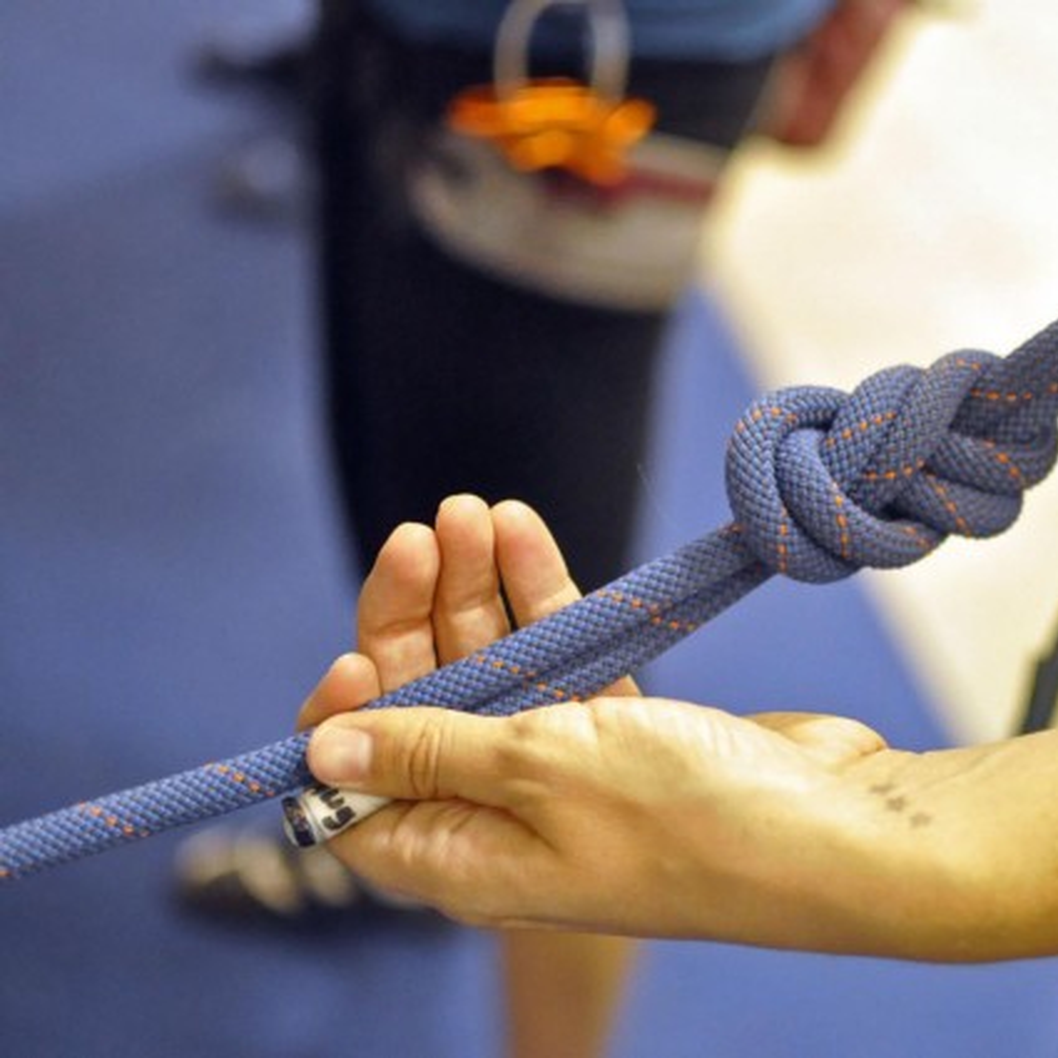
Query: From this photo, how wide is the knot in rope at x=882, y=469? Reply in plain English.
Result: Close to 1.9 inches.
Query: what depth is the knot in rope at x=882, y=469 at
Reply in plain English.
Result: Roughly 26.7 inches from the viewpoint.
Query: How long is the knot in rope at x=882, y=469 physically? Reply in plain English.
Result: Probably 3.3 inches.
